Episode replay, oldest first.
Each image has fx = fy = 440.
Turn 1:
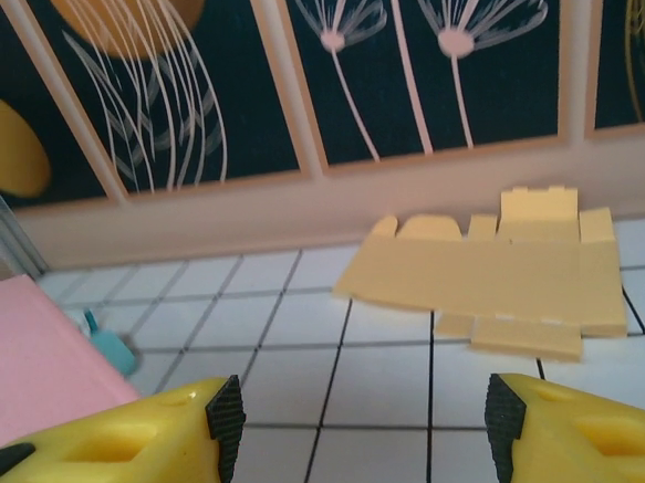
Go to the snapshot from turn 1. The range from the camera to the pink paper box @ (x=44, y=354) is 160 mm.
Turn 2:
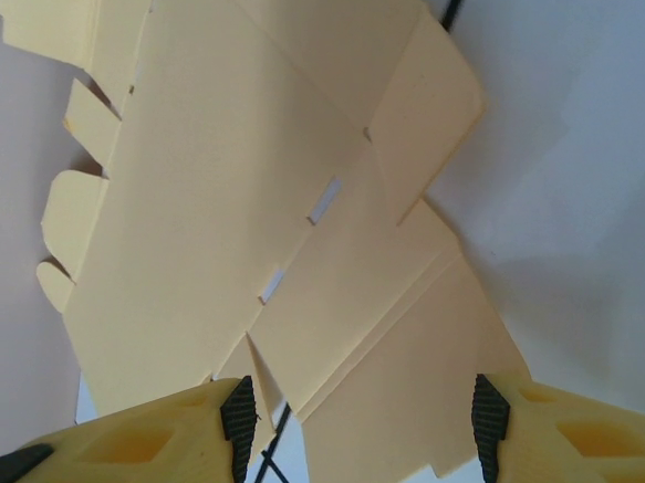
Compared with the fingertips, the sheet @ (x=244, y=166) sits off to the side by 46 mm left.
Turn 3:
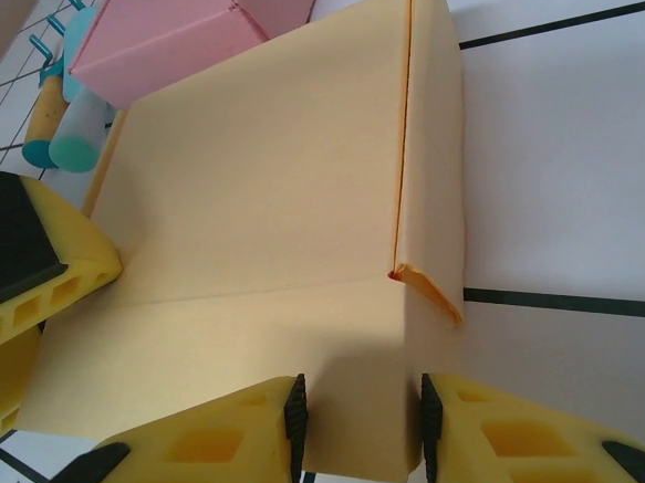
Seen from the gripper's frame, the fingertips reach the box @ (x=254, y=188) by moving 33 mm left, 26 mm up and 59 mm forward.
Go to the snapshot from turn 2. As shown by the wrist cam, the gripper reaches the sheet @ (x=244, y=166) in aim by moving up.
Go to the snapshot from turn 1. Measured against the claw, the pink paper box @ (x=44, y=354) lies left.
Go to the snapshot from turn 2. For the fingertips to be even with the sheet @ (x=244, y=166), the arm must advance 100 mm.
